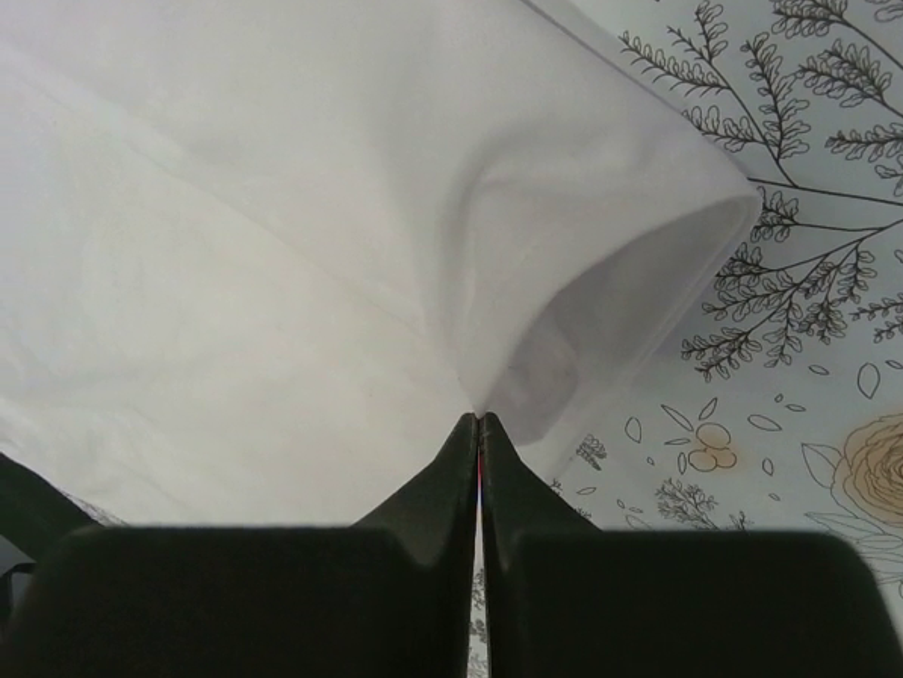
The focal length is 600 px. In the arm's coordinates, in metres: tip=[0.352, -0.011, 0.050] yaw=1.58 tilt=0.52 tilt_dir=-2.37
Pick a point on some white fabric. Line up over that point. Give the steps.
White fabric: at (300, 205)
Going straight down, the gripper lands at: (522, 362)
Offset right in the picture ≈ -0.077 m
Offset up in the picture ≈ 0.039 m
Picture right, in the arm's axes = (cos(yaw), sin(yaw)) = (cos(1.58), sin(1.58)) = (-0.009, 1.000)
Picture up, in the arm's axes = (-sin(yaw), cos(yaw)) = (-1.000, -0.009)
Move = offset right × picture right + offset up × picture up = -0.077 × (-0.009, 1.000) + 0.039 × (-1.000, -0.009) = (-0.038, -0.077) m
Target = tip + move = (0.352, -0.011) + (-0.038, -0.077) = (0.314, -0.088) m
Distance to move = √((-0.038)² + (-0.077)²) = 0.086 m
Already lined up (within 0.02 m)? 0.086 ≥ 0.02, so no
